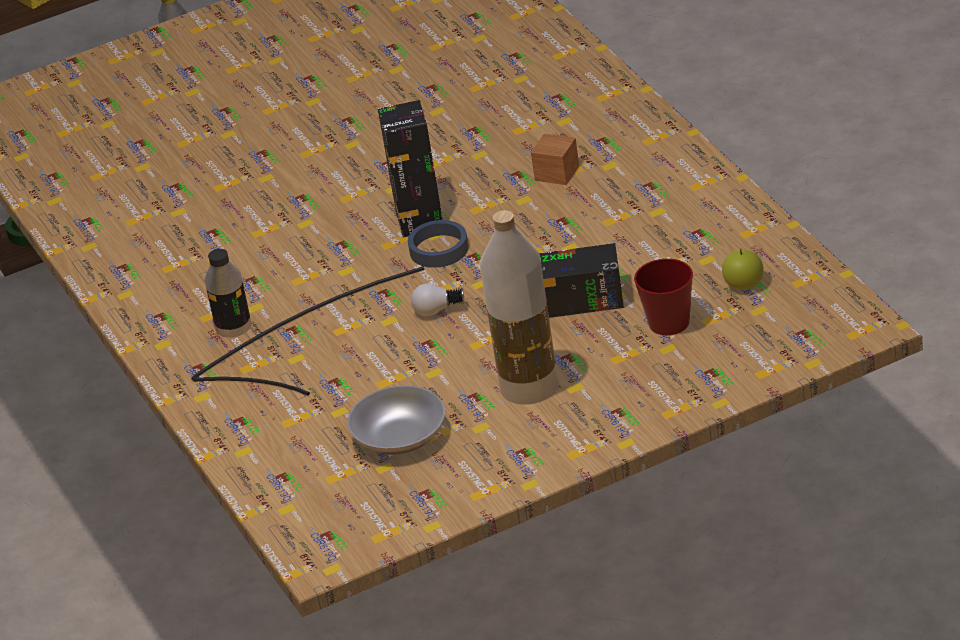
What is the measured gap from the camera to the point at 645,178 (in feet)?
17.91

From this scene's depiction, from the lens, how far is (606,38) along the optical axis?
7.06 meters

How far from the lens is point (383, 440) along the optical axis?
5.01 m

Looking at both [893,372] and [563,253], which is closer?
[563,253]

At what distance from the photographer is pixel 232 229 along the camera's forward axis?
18.024 ft

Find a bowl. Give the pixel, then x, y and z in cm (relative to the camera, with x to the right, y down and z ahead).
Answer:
[396,419], at (-12.3, 14.7, 504.4)

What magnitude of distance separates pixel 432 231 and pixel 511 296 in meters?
0.51

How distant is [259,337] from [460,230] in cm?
37.0

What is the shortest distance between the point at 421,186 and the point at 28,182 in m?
0.73

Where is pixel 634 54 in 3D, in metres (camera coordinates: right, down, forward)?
(0.316, -0.543, 6.999)

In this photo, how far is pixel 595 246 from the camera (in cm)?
520.2

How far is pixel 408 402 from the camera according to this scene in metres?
5.05

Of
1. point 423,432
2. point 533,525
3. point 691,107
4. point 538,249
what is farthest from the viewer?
point 691,107

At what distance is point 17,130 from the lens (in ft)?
19.06

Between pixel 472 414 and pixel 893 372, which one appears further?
pixel 893 372

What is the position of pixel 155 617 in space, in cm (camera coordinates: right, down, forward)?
(-55.1, 50.5, 580.6)

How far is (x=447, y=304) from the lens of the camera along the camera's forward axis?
5226mm

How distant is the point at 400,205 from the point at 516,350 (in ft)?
1.61
